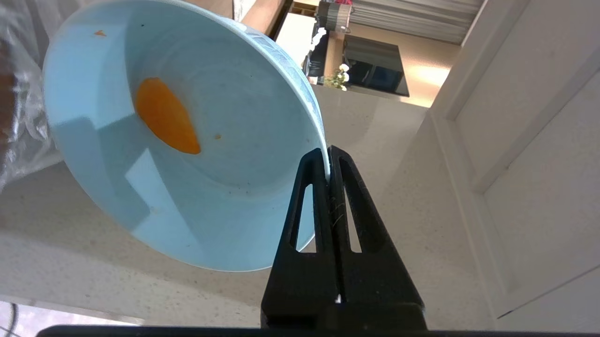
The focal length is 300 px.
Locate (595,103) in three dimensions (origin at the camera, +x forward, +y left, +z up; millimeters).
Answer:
(358, -357, 77)

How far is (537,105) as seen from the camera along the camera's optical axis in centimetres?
44.0

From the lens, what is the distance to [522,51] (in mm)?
485

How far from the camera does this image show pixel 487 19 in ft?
1.86

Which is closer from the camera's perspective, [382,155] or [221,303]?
[221,303]

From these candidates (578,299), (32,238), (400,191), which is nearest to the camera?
(578,299)

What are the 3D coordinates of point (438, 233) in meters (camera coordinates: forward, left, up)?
(0.549, -0.255, -0.121)

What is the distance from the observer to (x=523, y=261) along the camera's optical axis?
423 millimetres

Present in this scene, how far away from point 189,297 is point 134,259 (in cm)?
10.5

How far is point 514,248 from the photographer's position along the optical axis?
0.44m

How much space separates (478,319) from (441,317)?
0.210 feet

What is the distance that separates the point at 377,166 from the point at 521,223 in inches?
10.54

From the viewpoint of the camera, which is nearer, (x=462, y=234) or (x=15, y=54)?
(x=15, y=54)

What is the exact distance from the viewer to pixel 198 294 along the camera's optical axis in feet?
1.39

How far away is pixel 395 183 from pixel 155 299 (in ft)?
1.52

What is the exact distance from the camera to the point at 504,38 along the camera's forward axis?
53.7cm

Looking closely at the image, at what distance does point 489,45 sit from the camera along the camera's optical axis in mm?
556
